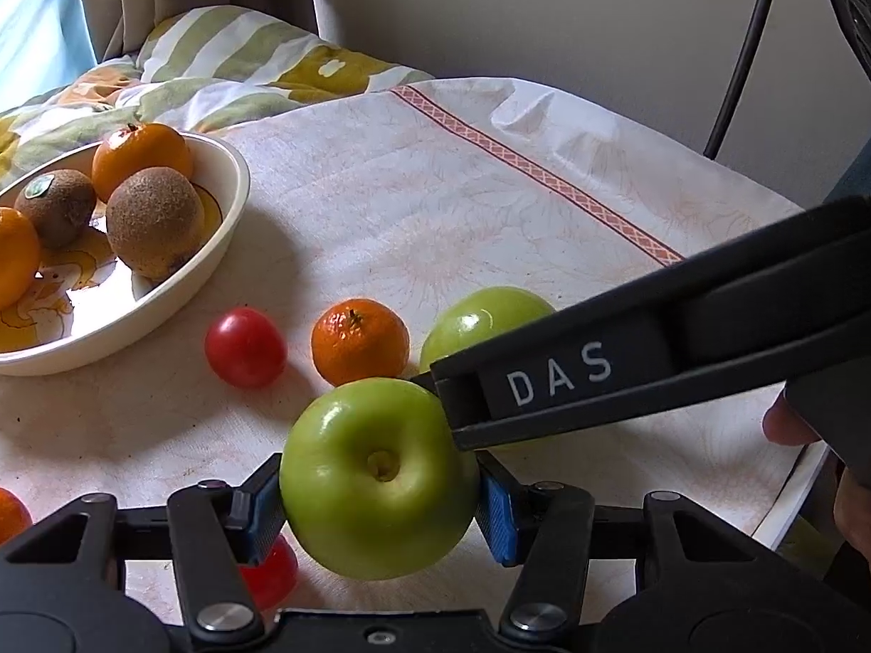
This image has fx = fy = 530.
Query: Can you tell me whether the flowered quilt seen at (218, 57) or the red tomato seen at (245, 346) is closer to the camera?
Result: Closer: the red tomato
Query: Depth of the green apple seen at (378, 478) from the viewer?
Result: Somewhere near 12.0 centimeters.
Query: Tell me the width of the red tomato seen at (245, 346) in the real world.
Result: 3.0 centimeters wide.
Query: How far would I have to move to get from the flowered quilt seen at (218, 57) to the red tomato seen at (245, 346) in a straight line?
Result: Close to 98.2 centimeters.
